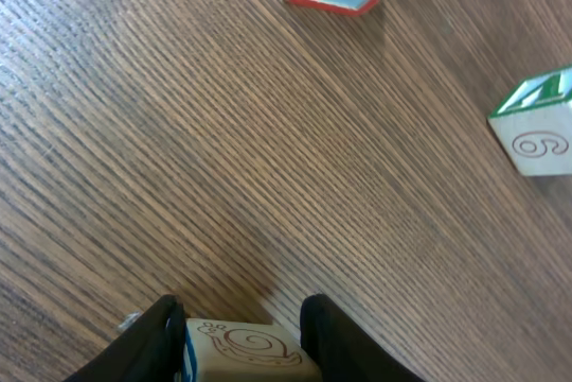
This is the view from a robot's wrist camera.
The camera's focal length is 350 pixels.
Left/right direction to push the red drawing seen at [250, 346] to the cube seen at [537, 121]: right.
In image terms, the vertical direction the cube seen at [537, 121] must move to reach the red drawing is down.
